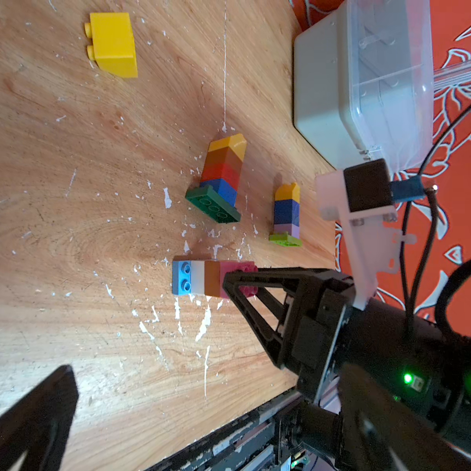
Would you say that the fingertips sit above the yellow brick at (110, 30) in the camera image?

no

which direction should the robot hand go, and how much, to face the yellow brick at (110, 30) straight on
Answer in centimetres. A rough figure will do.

7 centimetres to the left, 12 centimetres up

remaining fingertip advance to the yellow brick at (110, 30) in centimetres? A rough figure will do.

18 centimetres

